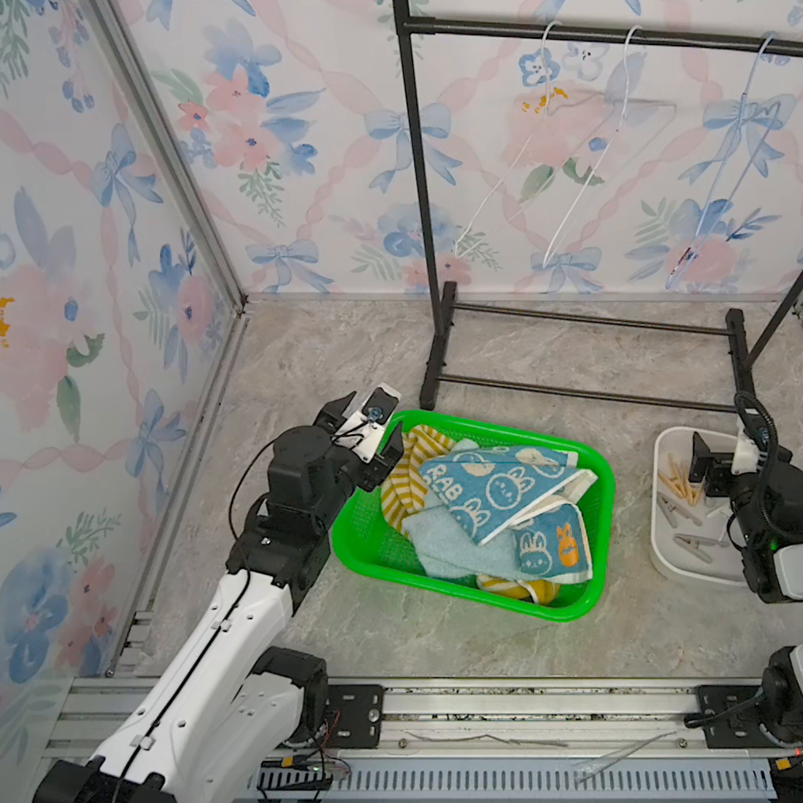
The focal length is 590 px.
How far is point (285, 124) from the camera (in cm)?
97.8
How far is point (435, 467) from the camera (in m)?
0.82
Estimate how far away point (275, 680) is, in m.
0.64
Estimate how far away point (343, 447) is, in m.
0.70
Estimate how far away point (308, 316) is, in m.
1.21
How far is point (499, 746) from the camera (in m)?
0.74
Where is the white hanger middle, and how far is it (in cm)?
(625, 118), 97.5 cm
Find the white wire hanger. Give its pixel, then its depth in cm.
(580, 266), 121.8 cm
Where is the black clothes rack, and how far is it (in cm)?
(434, 380), 108.4 cm
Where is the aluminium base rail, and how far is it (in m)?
(352, 740), 0.740 m
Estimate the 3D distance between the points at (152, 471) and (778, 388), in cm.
110.4
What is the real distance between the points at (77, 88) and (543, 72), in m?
0.66
